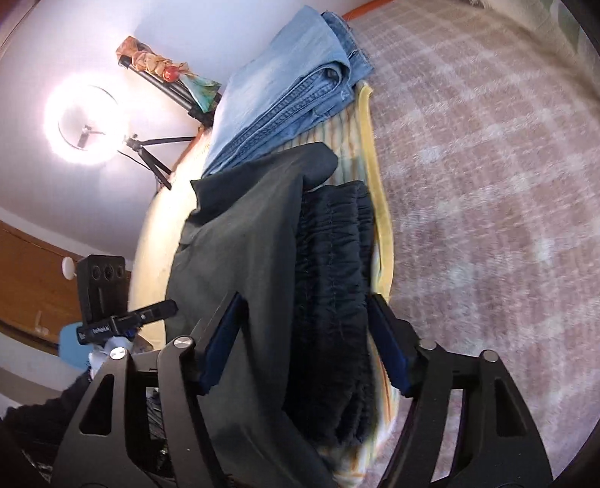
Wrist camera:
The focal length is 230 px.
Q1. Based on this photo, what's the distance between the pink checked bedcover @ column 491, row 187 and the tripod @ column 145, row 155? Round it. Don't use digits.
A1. seventy-two centimetres

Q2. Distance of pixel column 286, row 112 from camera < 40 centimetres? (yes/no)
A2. yes

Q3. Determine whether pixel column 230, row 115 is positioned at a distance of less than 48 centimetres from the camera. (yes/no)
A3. yes

